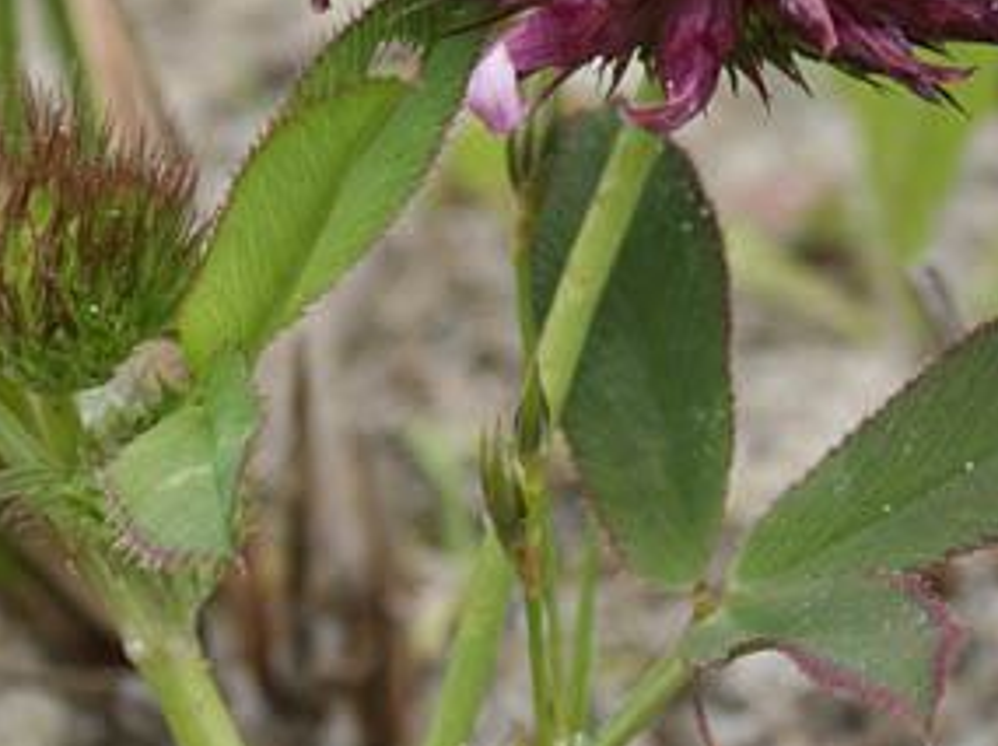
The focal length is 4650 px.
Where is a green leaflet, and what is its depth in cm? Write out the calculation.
Location: (646, 355)
Edge pixels: (611, 113), (677, 586)
Apparent span = sqrt((677 - 611)**2 + (586 - 113)**2) = 478 px
Real span ~ 1.6 cm
Depth = focal length * real span / apparent span = 4650 * 1.6 / 478 = 15.6 cm
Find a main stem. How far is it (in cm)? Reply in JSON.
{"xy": [491, 555], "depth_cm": 14.8}
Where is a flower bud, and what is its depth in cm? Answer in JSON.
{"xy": [50, 243], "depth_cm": 13.8}
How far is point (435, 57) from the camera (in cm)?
14.1
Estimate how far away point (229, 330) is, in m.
0.142
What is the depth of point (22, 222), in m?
0.139
